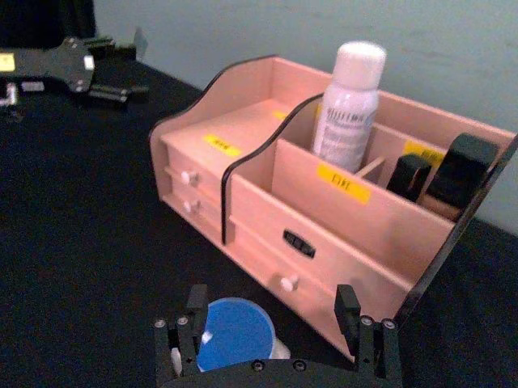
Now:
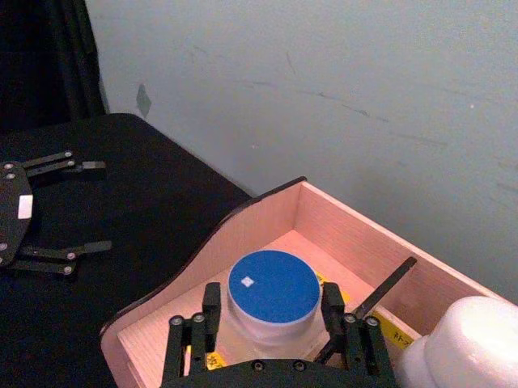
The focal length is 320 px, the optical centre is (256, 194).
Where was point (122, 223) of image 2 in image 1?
[137, 122]
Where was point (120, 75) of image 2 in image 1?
[114, 22]
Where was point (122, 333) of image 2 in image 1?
[163, 136]
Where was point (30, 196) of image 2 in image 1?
[91, 57]
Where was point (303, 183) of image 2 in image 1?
[275, 59]
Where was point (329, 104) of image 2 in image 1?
[292, 14]
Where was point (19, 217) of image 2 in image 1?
[86, 68]
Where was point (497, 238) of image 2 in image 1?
[404, 90]
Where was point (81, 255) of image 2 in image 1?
[129, 94]
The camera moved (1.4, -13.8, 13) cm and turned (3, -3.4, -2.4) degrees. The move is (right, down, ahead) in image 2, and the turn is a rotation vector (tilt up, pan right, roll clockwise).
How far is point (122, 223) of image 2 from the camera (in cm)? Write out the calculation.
Match in image 1: (137, 122)
Lens distortion: small
With the camera's turn undone = (137, 122) rotated by (-3, 3.4, 2.4) degrees = (162, 136)
Shift in y = 136 - 223 = -87 px
Pixels from centre = 136 - 194 = -58 px
Depth = (focal length · move down - pixels from centre · move ahead) / shift = (320 · (-13.8) - (-58) · 13) / (-87) = (-4416 - (-754)) / (-87) = -3662 / (-87) = 42.1 cm
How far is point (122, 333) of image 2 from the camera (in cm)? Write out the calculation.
Match in image 1: (163, 136)
Lens distortion: small
With the camera's turn undone = (163, 136) rotated by (-3, 3.4, 2.4) degrees = (186, 151)
Shift in y = 151 - 333 = -182 px
Pixels from centre = 151 - 194 = -43 px
Depth = (focal length · move down - pixels from centre · move ahead) / shift = (320 · (-13.8) - (-43) · 13) / (-182) = (-4416 - (-559)) / (-182) = -3857 / (-182) = 21.2 cm
